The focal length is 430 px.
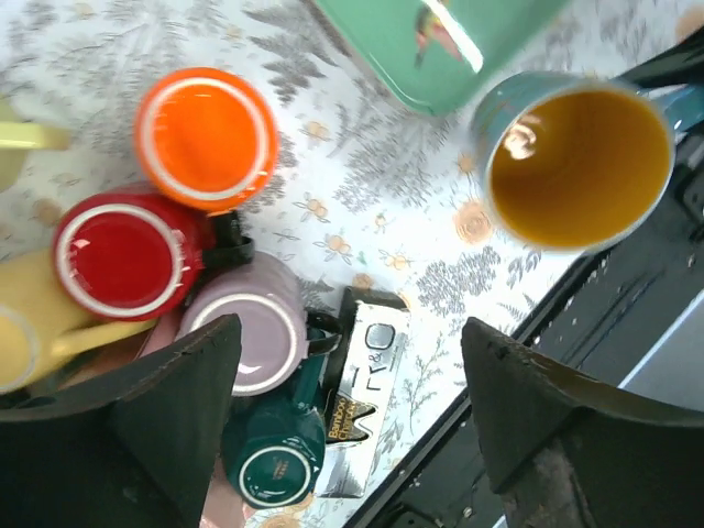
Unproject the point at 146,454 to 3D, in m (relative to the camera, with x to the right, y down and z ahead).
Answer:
(-0.040, 0.036, 0.083)

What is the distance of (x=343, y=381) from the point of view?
0.354 metres

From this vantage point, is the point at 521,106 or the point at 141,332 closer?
the point at 521,106

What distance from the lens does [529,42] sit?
0.356 metres

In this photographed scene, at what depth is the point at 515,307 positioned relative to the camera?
1.363ft

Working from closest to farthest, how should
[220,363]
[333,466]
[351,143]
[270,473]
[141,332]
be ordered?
[220,363], [270,473], [141,332], [351,143], [333,466]

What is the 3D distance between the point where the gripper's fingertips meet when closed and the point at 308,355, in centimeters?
17.1

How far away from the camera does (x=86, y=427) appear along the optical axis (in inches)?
2.53

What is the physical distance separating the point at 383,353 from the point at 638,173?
0.220 meters

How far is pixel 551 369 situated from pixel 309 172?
0.285 m

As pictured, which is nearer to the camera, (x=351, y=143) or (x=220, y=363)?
(x=220, y=363)

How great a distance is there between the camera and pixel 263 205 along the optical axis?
0.348 m

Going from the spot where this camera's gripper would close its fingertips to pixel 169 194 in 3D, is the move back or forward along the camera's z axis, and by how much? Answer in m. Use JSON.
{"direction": "forward", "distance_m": 0.106}

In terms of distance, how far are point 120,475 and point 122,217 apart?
0.697ft

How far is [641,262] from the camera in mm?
427

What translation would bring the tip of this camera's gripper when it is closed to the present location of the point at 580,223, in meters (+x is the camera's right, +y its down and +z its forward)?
(0.126, -0.044, 0.084)

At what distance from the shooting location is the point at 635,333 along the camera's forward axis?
447 mm

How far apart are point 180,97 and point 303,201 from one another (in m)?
0.132

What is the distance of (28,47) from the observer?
293 millimetres

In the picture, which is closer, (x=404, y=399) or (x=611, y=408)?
(x=611, y=408)

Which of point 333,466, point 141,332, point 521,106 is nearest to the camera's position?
point 521,106

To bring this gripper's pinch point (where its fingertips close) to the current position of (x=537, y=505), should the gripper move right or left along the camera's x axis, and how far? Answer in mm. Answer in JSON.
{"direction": "right", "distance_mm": 39}

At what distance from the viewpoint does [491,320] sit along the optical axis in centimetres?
41.4

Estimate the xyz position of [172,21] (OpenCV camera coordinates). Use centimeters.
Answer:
(-13.1, -17.7, 30.5)

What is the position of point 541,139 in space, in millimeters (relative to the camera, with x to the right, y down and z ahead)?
(118, -81, 267)

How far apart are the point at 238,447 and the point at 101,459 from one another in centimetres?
23.3

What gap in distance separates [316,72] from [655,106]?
0.761 feet
